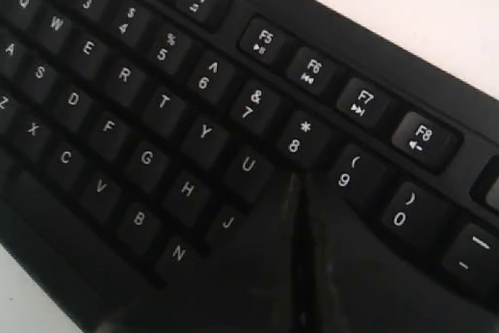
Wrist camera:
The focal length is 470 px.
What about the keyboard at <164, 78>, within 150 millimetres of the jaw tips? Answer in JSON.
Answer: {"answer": true}
